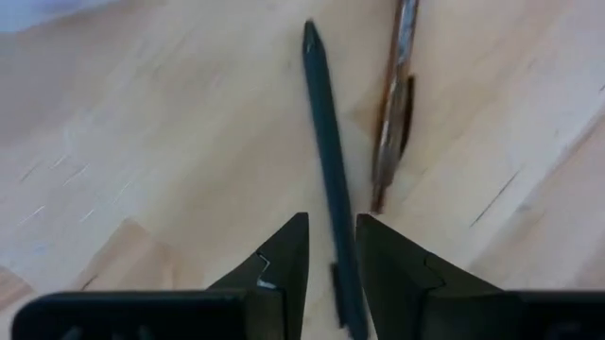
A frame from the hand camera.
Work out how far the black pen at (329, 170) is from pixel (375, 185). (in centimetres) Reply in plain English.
Best guess: 2.2 cm.
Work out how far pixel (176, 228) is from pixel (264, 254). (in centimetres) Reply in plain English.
Best guess: 7.3 cm.
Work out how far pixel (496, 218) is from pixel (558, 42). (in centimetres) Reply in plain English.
Best guess: 8.6 cm.
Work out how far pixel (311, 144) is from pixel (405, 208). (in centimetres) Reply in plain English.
Best guess: 5.1 cm.
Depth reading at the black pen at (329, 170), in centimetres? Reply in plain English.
About 12.9 cm.
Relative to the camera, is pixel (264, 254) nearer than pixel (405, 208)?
yes
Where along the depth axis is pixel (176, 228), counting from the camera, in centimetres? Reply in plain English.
The camera is 13.0 cm from pixel (176, 228).
